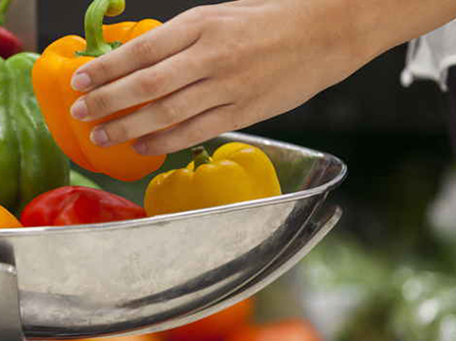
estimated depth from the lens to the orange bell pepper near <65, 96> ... 0.812 metres.
